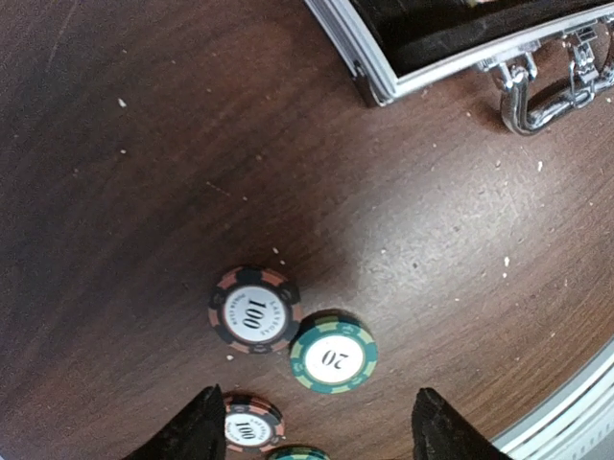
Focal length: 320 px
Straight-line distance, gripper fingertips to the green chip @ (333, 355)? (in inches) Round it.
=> About 2 in
